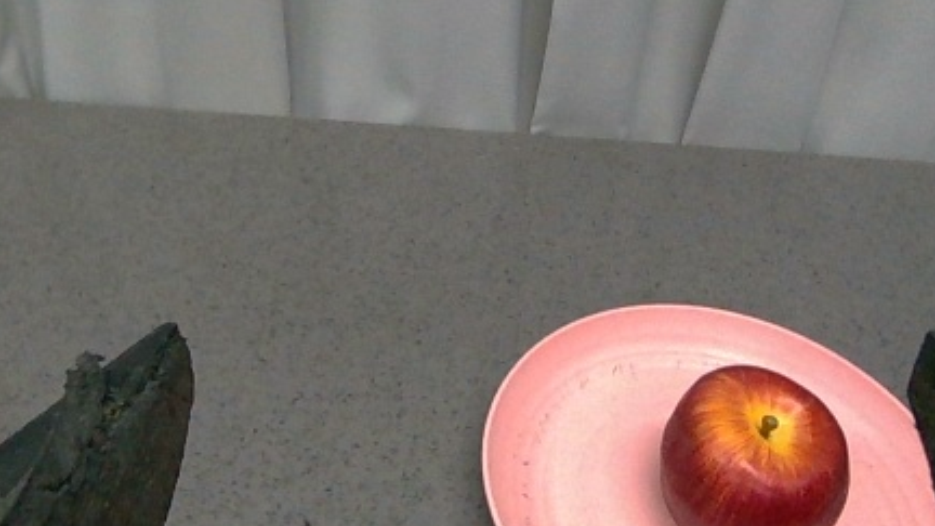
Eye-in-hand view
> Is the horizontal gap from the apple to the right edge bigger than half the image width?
No.
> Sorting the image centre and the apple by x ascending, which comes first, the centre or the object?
The centre.
